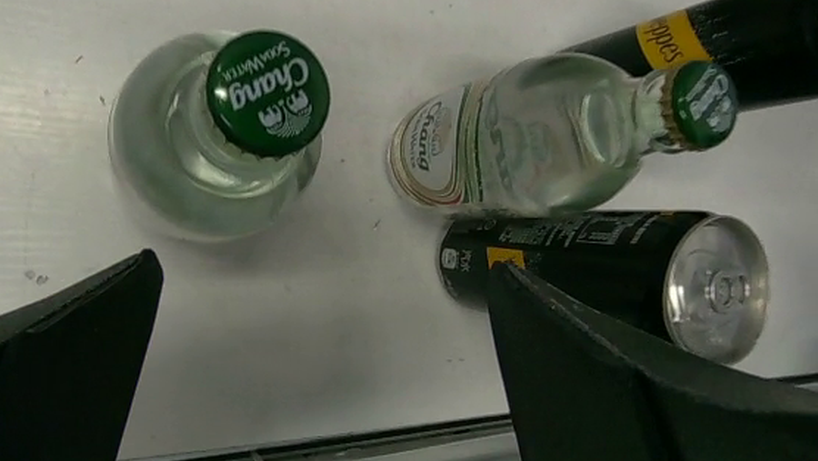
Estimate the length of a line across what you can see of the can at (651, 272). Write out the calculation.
Physical size ≈ 14.3 cm
Opposite edges: (451, 227), (768, 299)
Size in the image = √((768 - 451)² + (299 - 227)²) = 325 px
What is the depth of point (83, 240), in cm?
25.6
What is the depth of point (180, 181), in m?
0.143
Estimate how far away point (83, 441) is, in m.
0.108
